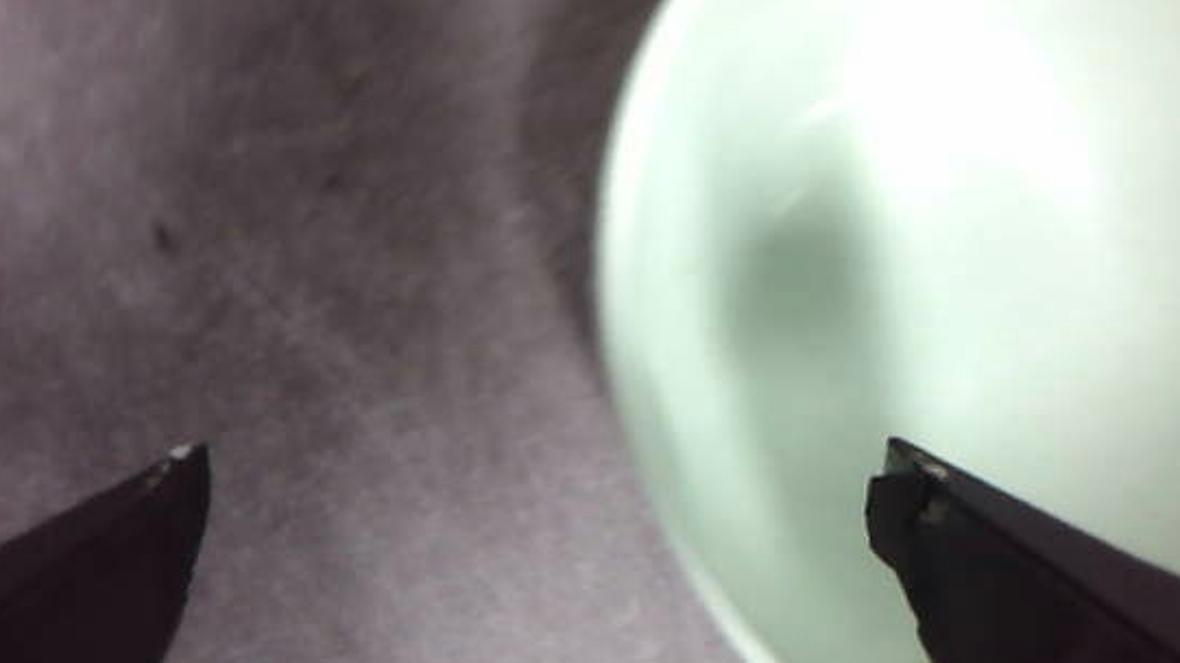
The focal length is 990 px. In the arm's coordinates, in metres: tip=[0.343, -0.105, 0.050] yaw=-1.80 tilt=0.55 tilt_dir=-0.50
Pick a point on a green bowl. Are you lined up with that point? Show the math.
Green bowl: at (914, 186)
Spot straight below the gripper: (509, 468)
Error right in the picture ≈ 0.074 m
Error up in the picture ≈ 0.050 m
Picture right, in the arm's axes = (cos(yaw), sin(yaw)) = (cos(-1.80), sin(-1.80)) = (-0.227, -0.974)
Picture up, in the arm's axes = (-sin(yaw), cos(yaw)) = (0.974, -0.227)
Move = error right · picture right + error up · picture up = 0.074 · (-0.227, -0.974) + 0.050 · (0.974, -0.227) = (0.032, -0.083) m
Target = tip + move = (0.343, -0.105) + (0.032, -0.083) = (0.375, -0.188) m
Distance to move = √(0.032² + (-0.083)²) = 0.089 m
Lined up (within 0.02 m)? 0.089 ≥ 0.02, so no
